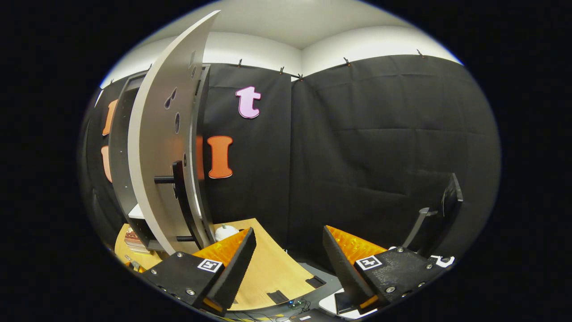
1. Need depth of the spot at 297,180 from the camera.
Looking through the camera, the spot at 297,180 is about 46.9 in away.
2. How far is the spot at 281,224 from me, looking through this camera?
As far as I can tell, the spot at 281,224 is 50.5 in from the camera.
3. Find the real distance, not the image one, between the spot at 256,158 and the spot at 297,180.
The spot at 256,158 and the spot at 297,180 are 15.7 in apart.
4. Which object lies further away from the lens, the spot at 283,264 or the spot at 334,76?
Of the two, the spot at 283,264 and the spot at 334,76, the farther is the spot at 334,76.
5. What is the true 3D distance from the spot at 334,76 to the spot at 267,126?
The real-world distance between the spot at 334,76 and the spot at 267,126 is approximately 27.5 in.
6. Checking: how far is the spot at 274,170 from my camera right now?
From where the picture was taken, the spot at 274,170 is about 46.3 in away.
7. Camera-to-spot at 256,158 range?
From the viewpoint of this photo, the spot at 256,158 is 42.7 in away.
